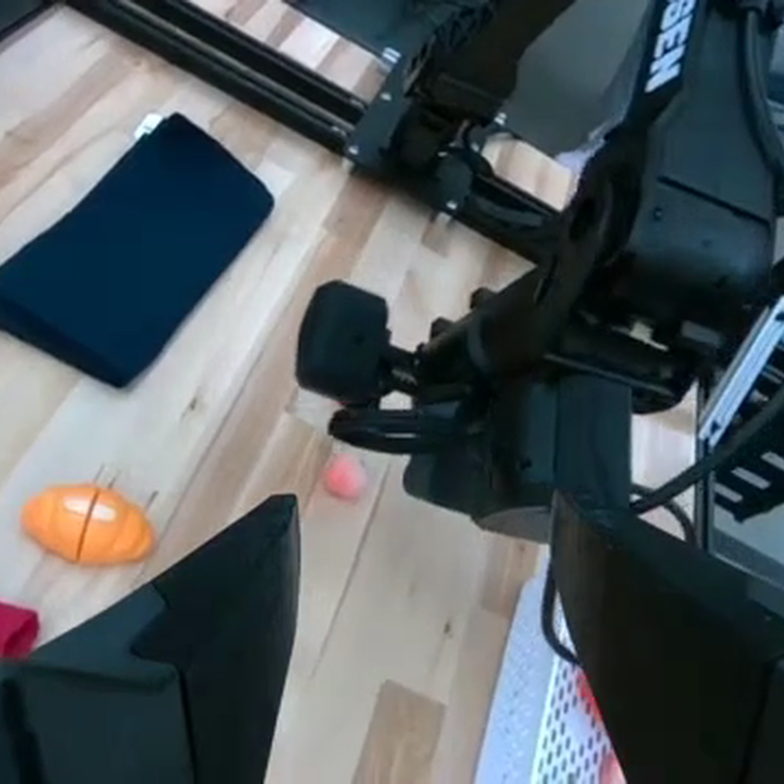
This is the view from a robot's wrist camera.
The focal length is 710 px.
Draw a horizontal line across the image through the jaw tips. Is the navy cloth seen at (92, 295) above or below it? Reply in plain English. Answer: The navy cloth seen at (92, 295) appears above the jaw tips in the image.
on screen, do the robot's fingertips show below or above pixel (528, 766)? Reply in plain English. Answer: The robot's fingertips appear above pixel (528, 766) in the shot.
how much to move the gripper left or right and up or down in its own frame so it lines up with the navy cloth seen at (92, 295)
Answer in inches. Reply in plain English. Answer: In the tool frame, pointing the fingers straight at the navy cloth seen at (92, 295) calls for a shift of 7.8 in left and 1.8 in down.
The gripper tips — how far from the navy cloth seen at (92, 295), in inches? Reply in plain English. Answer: Right now, the navy cloth seen at (92, 295) is 17.4 in from the gripper tips.
